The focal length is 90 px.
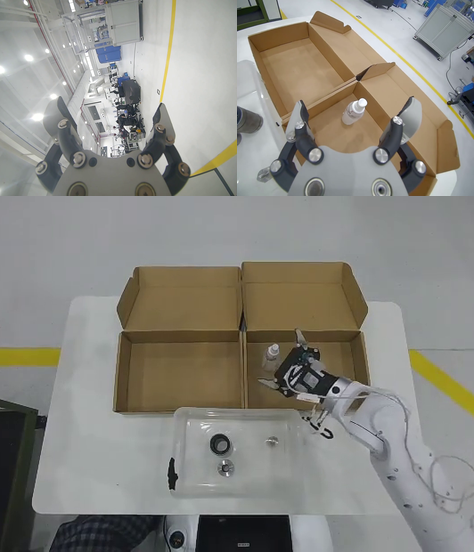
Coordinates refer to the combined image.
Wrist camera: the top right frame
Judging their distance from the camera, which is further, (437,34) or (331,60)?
(437,34)

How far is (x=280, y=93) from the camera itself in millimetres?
266

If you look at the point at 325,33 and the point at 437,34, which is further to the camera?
the point at 437,34

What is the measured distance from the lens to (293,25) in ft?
1.059

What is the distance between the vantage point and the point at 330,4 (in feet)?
6.761

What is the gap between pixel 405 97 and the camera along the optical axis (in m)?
0.356

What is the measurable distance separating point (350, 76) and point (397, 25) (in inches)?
128.10

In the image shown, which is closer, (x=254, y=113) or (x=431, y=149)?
(x=254, y=113)

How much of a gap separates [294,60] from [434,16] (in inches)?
120.48

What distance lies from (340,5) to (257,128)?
312.8 cm

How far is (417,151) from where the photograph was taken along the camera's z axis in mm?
212

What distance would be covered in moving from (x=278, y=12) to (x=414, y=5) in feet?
27.182

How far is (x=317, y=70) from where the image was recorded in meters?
0.332

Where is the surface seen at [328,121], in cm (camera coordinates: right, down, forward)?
(-6.9, 8.0, 26.5)

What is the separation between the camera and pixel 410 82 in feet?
1.268

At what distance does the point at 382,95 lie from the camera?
0.914ft

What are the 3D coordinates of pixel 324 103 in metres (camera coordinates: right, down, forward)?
(-0.073, 0.023, 0.237)
